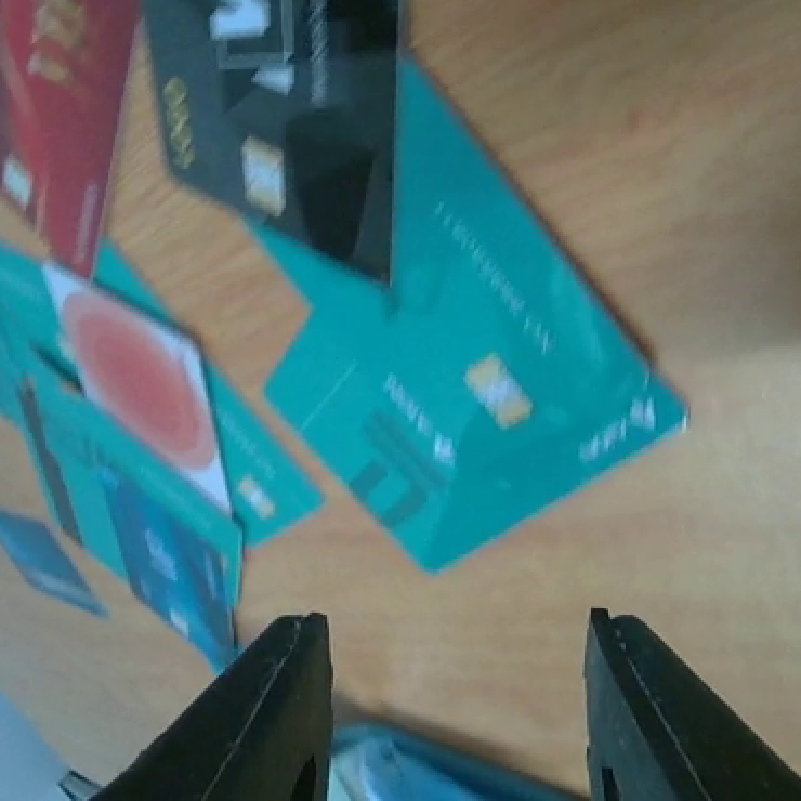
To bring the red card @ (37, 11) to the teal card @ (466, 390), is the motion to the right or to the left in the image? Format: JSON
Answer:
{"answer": "right"}
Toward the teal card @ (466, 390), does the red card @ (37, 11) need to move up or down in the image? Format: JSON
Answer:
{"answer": "down"}
